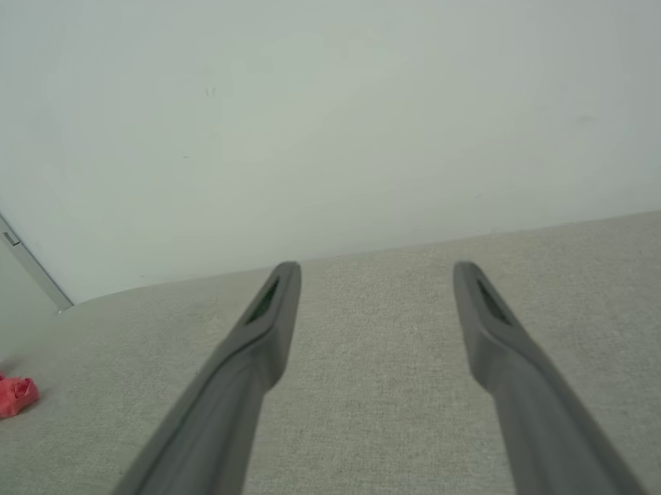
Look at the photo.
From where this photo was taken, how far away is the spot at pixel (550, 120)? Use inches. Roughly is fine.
21 inches

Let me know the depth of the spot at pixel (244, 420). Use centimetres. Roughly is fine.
7 centimetres

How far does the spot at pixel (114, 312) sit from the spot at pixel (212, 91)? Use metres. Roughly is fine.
0.38 metres

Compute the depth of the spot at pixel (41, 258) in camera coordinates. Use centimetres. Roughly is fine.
99 centimetres

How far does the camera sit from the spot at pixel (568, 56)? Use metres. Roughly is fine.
0.48 metres

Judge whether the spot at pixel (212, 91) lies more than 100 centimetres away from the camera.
No

